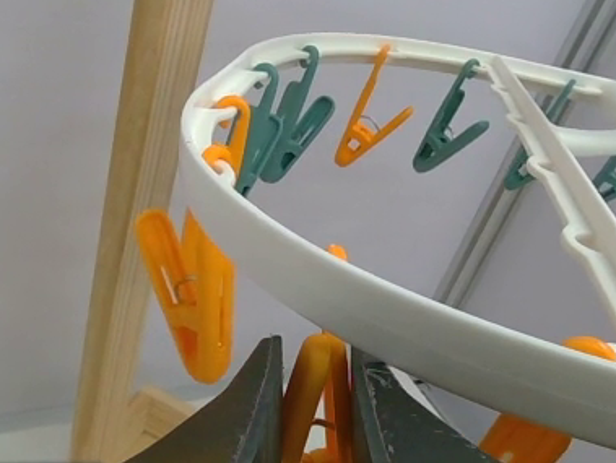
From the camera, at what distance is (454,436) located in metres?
0.088

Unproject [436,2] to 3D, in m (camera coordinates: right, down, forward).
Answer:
(0.114, -0.202, 0.578)

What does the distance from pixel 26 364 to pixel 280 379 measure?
1.697 ft

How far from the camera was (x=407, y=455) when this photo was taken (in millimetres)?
79

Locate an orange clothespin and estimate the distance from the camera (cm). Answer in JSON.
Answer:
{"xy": [304, 398], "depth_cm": 12.8}

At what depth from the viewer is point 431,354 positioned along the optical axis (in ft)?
0.407

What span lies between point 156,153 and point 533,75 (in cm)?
19.0

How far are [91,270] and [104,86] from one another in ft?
0.531

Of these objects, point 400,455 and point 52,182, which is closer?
point 400,455

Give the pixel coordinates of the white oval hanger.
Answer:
[452, 335]

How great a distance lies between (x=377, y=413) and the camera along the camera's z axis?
0.316ft

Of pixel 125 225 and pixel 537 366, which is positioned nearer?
pixel 537 366

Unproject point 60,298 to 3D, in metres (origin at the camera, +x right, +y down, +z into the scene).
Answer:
(-0.212, 0.058, 0.548)

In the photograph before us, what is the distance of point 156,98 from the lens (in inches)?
12.28

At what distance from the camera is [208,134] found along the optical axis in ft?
0.658

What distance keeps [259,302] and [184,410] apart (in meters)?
0.147

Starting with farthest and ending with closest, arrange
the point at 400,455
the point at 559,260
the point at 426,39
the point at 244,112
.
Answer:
the point at 559,260 → the point at 426,39 → the point at 244,112 → the point at 400,455

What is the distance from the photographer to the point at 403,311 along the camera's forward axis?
0.413 ft

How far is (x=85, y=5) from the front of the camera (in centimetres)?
43.7
